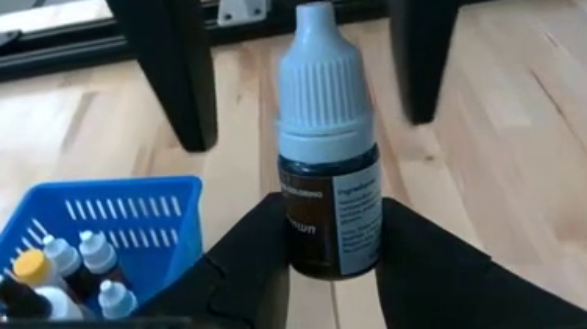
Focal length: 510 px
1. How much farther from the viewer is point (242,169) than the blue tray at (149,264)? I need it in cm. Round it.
6
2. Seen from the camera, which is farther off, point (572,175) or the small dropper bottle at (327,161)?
point (572,175)
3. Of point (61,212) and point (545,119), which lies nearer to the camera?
point (61,212)
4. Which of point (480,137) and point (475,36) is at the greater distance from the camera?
point (475,36)
